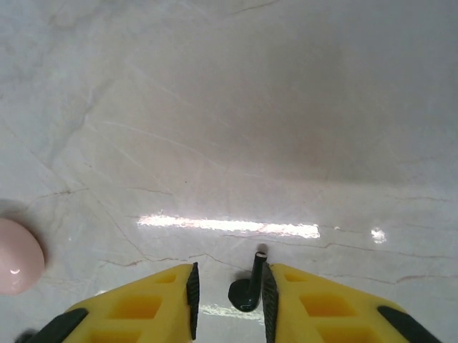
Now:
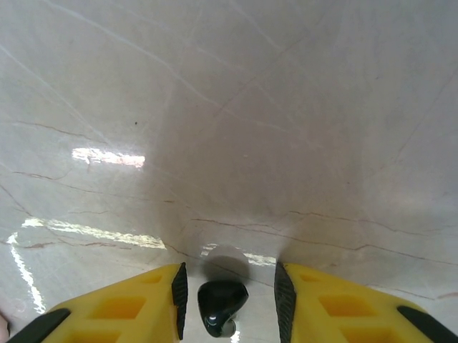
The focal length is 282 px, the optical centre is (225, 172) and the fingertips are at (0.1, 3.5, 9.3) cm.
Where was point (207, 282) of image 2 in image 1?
[234, 279]
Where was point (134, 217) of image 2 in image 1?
[188, 237]
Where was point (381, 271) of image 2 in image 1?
[348, 263]
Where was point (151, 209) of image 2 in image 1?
[197, 231]
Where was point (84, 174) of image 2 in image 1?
[159, 214]
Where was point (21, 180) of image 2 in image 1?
[127, 220]
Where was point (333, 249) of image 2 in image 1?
[310, 248]
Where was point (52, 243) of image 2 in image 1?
[141, 261]
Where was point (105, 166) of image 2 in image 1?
[170, 209]
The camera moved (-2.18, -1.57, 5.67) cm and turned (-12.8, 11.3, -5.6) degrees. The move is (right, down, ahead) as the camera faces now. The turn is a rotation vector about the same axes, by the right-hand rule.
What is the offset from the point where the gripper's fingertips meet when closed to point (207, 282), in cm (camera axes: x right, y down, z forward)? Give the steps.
Match in image 1: (234, 279)
Lens distortion: small
Corrected for the turn = (234, 279) rotated by (12.8, -11.3, 5.6) degrees = (172, 210)
Parallax in y = 210 - 282 = -72 px
Pixels from centre = 210 - 172 = 38 px
Depth = (focal length * move down - pixels from centre * move ahead) / parallax = (282 * (-1.57) - 38 * 5.67) / (-72) = (-442.74 - 215.46) / (-72) = -658.2 / (-72) = 9.1 cm
Right of the camera = (x - centre x) * depth / focal length = (207 - 225) * 9.1 / 282 = -0.6 cm
Down from the camera = (y - centre y) * depth / focal length = (282 - 172) * 9.1 / 282 = 3.5 cm
Offset = (right, down, depth) - fingertips = (-0.6, 3.5, 9.1) - (0.1, 3.5, 9.3) = (-0.7, 0.0, -0.2) cm
Between the fingers? yes
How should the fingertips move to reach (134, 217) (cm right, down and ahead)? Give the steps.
Match in image 1: (188, 237)
Lens distortion: small
Corrected for the turn = (188, 237) rotated by (12.8, -11.3, 5.6) degrees = (127, 168)
Parallax in y = 168 - 217 = -49 px
Pixels from centre = 168 - 172 = -4 px
Depth = (focal length * move down - pixels from centre * move ahead) / parallax = (282 * (-1.57) - (-4) * 5.67) / (-49) = (-442.74 - (-22.68)) / (-49) = -420.06 / (-49) = 8.6 cm
Right of the camera = (x - centre x) * depth / focal length = (134 - 225) * 8.6 / 282 = -2.8 cm
Down from the camera = (y - centre y) * depth / focal length = (217 - 172) * 8.6 / 282 = 1.4 cm
Offset = (right, down, depth) - fingertips = (-2.8, 1.4, 8.6) - (0.1, 3.5, 9.3) = (-2.9, -2.1, -0.7) cm
Between the fingers? no
